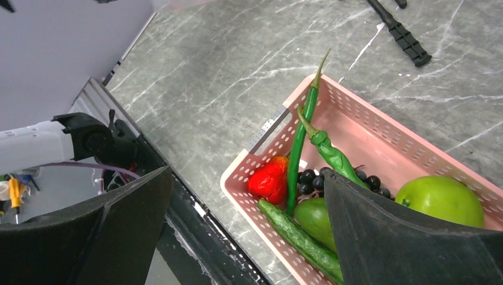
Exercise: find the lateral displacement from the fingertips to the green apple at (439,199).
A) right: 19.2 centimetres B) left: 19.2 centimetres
A
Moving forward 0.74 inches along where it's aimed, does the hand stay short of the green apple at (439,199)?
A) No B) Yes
B
